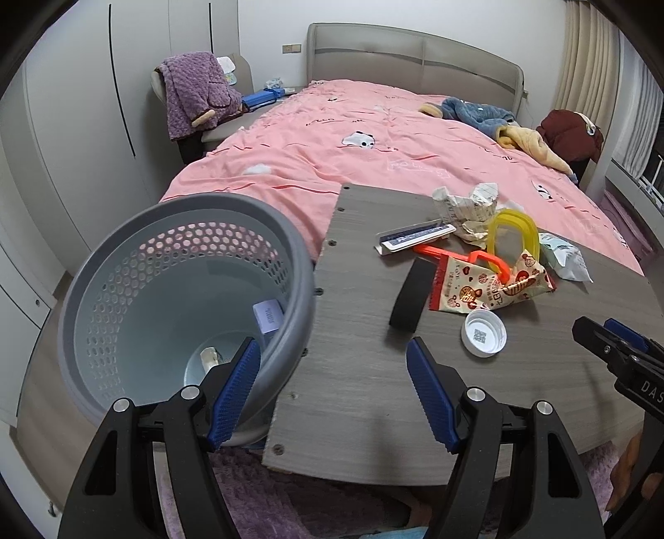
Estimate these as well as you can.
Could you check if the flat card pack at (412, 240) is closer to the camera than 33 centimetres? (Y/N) Y
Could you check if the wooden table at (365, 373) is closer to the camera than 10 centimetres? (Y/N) N
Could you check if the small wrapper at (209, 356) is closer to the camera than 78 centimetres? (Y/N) Y
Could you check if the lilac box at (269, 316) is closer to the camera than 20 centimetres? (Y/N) N
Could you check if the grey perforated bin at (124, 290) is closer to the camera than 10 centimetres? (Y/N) N
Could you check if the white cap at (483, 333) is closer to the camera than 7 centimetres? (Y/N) N
